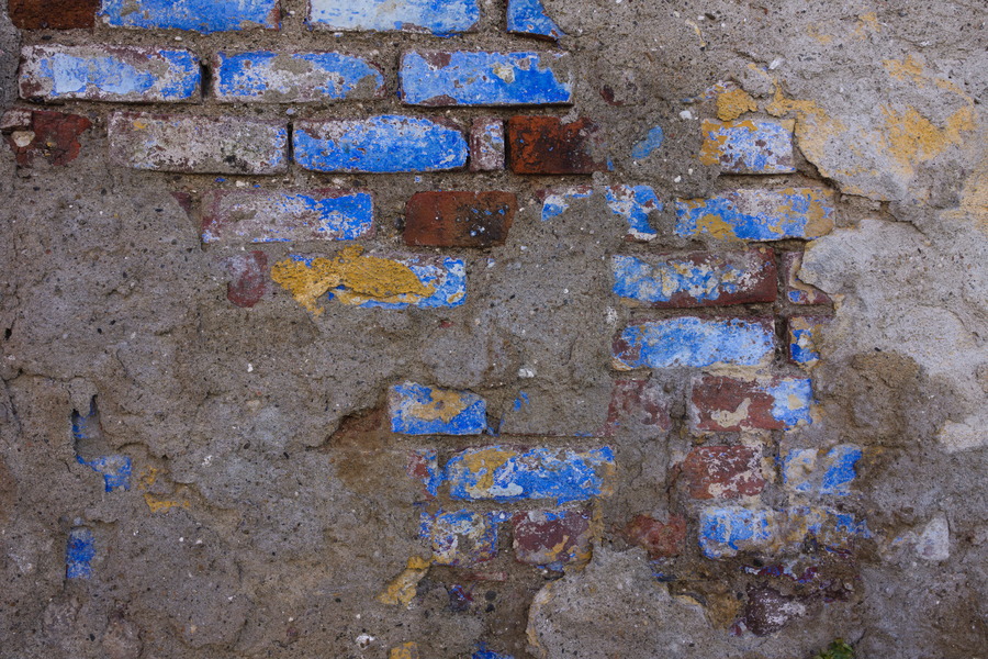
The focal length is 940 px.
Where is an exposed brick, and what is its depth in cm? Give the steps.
Pixel: (372, 280)
Endpoints: (271, 276), (464, 282)
Size in the image = sqrt((464 - 271)**2 + (282 - 276)**2) = 193 px
Physical size ~ 25.6 cm
Depth = focal length * physical size / size in the image = 940 * 25.6 / 193 = 124.7 cm
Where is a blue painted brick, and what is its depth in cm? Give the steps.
Pixel: (108, 74)
Endpoints: (20, 74), (200, 76)
Size in the image = sqrt((200 - 20)**2 + (76 - 74)**2) = 180 px
Physical size ~ 23.0 cm
Depth = focal length * physical size / size in the image = 940 * 23.0 / 180 = 120.1 cm
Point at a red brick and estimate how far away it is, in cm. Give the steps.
Pixel: (459, 219)
Endpoints: (405, 222), (514, 215)
Size in the image = sqrt((514 - 405)**2 + (222 - 215)**2) = 109 px
Physical size ~ 14.5 cm
Depth = focal length * physical size / size in the image = 940 * 14.5 / 109 = 125.0 cm
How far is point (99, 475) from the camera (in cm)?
122.4
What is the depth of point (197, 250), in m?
1.220
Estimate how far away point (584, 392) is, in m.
1.276
